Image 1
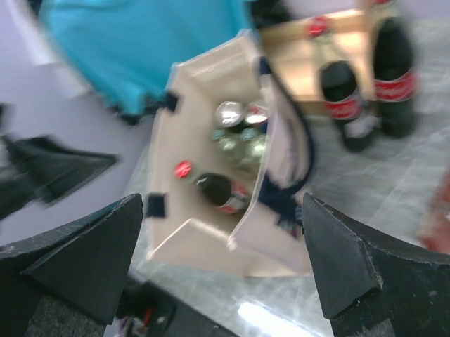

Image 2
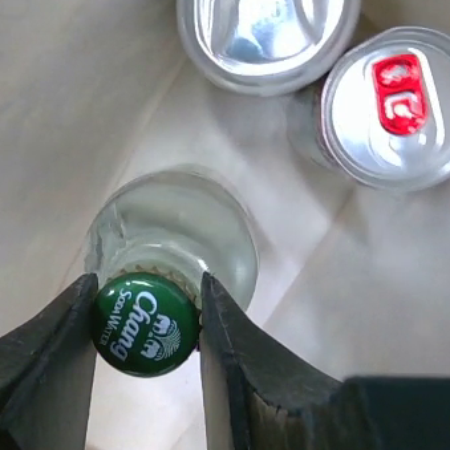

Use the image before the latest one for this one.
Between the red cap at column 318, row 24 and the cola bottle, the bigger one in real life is the cola bottle.
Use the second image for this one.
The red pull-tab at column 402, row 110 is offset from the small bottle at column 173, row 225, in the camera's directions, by 7.3 centimetres right, 3.6 centimetres up and 0.3 centimetres back.
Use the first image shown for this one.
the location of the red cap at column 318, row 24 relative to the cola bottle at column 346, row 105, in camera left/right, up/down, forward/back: 6.7 centimetres left, 7.3 centimetres up and 8.4 centimetres back
